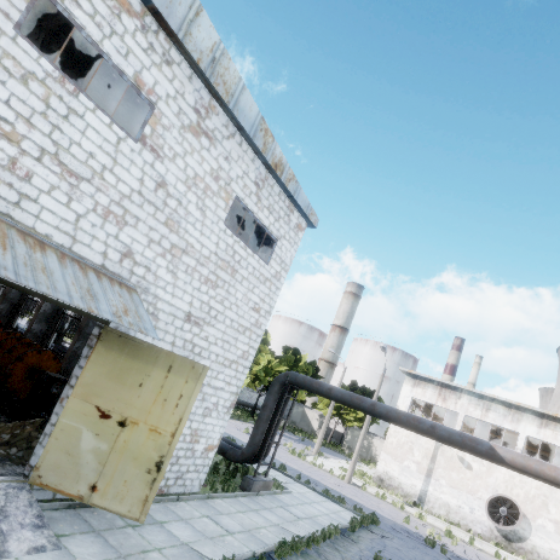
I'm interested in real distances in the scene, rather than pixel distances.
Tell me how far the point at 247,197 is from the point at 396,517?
835 inches

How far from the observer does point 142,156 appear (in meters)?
9.42

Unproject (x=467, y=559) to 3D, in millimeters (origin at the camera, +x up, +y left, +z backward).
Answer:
(-14365, -9598, -19028)

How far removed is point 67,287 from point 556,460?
4719cm

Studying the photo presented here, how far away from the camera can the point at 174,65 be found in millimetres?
9815

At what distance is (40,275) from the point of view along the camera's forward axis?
6.74 meters

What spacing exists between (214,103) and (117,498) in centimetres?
1037

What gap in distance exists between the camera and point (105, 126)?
338 inches

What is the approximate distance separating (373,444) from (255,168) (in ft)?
153

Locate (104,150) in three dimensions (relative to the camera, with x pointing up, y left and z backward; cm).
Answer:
(280, 386, -865)

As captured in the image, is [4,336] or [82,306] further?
[4,336]

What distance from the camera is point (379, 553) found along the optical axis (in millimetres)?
13204

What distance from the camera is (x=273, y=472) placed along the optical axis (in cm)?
2128

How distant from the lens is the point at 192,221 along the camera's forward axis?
11044 mm

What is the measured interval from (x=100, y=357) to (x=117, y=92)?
9.30 metres

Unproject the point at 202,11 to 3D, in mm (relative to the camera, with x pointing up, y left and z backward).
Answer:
(6460, 1897, -9891)

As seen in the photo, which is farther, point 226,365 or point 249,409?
point 249,409

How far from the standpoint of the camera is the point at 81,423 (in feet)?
28.3

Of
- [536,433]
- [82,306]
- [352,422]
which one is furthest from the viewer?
[352,422]

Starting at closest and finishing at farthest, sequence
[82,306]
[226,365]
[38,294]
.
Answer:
[82,306] < [38,294] < [226,365]

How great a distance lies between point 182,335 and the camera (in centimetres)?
1136

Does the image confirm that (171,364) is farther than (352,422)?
No

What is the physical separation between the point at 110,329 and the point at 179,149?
4936 mm
